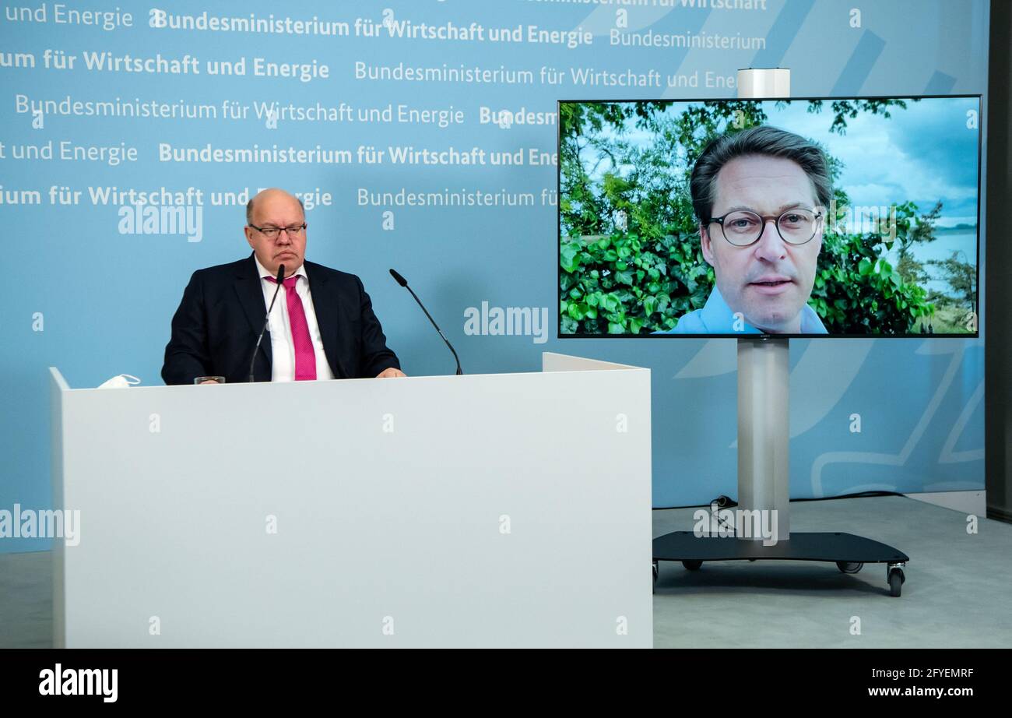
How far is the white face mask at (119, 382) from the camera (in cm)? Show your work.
Opposite edges: (99, 385), (140, 383)
Physical size ≈ 10.0 cm
Apparent size = sqrt((140 - 99)^2 + (385 - 383)^2) = 41 px
Focal length ≈ 1090 px
Distance = focal length * physical size / apparent size = 1090 * 10.0 / 41 = 265.9 cm
